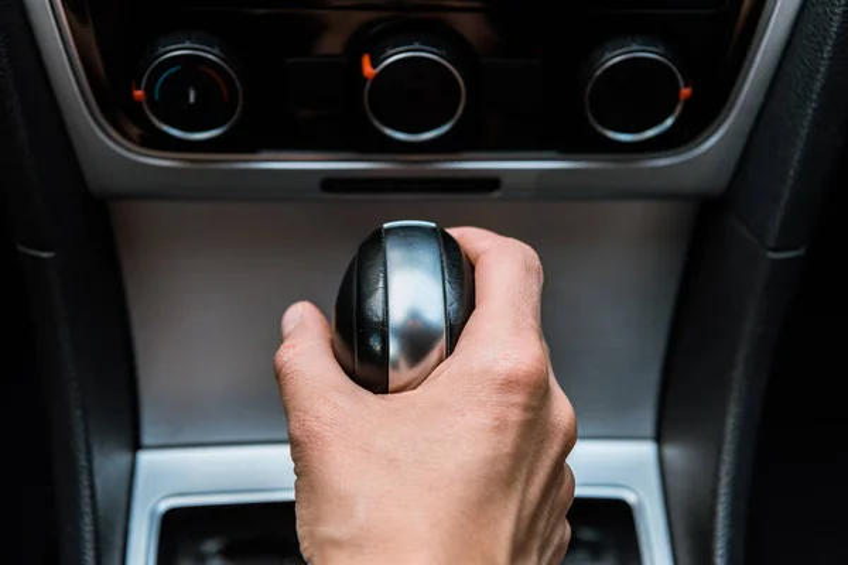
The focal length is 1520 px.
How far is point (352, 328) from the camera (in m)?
0.552
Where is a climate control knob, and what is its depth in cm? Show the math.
Location: (413, 88)
Endpoints: (389, 38), (438, 137)
Size in the image = sqrt((438 - 389)**2 + (137 - 38)**2) = 110 px
True size ~ 4.7 cm
Depth = focal length * true size / size in the image = 1520 * 4.7 / 110 = 64.9 cm
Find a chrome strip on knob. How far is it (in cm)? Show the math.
Location: (414, 302)
Endpoints: (413, 222), (414, 387)
Size in the image = sqrt((414 - 413)**2 + (387 - 222)**2) = 165 px
True size ~ 5.9 cm
Depth = focal length * true size / size in the image = 1520 * 5.9 / 165 = 54.4 cm
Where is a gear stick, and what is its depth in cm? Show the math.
Location: (402, 305)
Endpoints: (368, 389), (434, 225)
Size in the image = sqrt((434 - 368)**2 + (389 - 225)**2) = 177 px
True size ~ 6.4 cm
Depth = focal length * true size / size in the image = 1520 * 6.4 / 177 = 55.0 cm
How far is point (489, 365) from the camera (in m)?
0.501
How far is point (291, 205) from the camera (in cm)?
70.1
